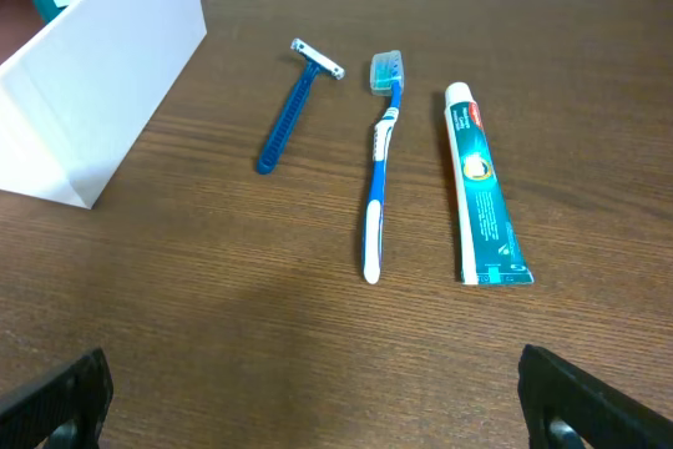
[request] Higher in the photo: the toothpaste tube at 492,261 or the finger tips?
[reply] the toothpaste tube at 492,261
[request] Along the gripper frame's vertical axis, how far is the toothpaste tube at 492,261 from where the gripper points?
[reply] 3.4 cm down
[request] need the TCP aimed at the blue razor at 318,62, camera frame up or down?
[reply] up
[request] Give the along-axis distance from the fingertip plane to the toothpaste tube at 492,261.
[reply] 11.2 cm
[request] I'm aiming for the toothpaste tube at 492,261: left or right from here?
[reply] right
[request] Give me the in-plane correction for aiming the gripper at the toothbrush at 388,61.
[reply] 6.0 cm to the right and 5.6 cm up
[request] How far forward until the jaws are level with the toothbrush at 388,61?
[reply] 25.2 cm
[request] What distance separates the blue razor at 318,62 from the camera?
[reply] 29.8 cm
